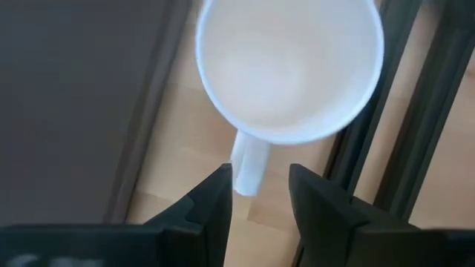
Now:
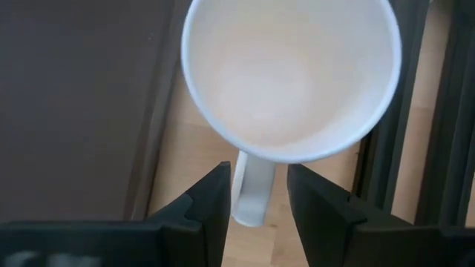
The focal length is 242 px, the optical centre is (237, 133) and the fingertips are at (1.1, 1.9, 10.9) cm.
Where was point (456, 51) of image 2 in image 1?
[437, 49]
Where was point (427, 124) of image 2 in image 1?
[401, 114]
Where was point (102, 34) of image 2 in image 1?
out of view
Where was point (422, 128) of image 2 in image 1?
[396, 118]
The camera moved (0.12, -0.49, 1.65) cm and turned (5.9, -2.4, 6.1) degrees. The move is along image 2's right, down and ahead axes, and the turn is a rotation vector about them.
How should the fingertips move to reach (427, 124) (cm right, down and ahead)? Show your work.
Match in image 1: (401, 114)
Lens distortion: small
Corrected for the turn = (401, 114) rotated by (-5.9, 2.4, -6.1) degrees = (413, 120)
Disparity in x = 413 − 427 = -14 px
Pixels from centre = 413 − 237 = 176 px
Depth = (focal length × move right − pixels from centre × move ahead) ÷ disparity = (242 × 0.12 − 176 × 1.65) ÷ (-14) = (29.04 − 290.4) ÷ (-14) = -261.36 ÷ (-14) = 18.7 cm
Right of the camera ≈ 14.9 cm
Down from the camera ≈ -0.7 cm
From the fingertips = (right, down, depth) − fingertips = (14.9, -0.7, 18.7) − (1.1, 1.9, 10.9) = (13.8, -2.6, 7.8) cm
Between the fingers? no
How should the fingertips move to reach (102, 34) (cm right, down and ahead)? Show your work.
Match in image 1: out of view, so can't triangulate
Depth ≈ 17.1 cm
Right of the camera ≈ -9.7 cm
Down from the camera ≈ -7.1 cm
From the fingertips = (right, down, depth) − fingertips = (-9.7, -7.1, 17.1) − (1.1, 1.9, 10.9) = (-10.8, -9.0, 6.2) cm
Between the fingers? no
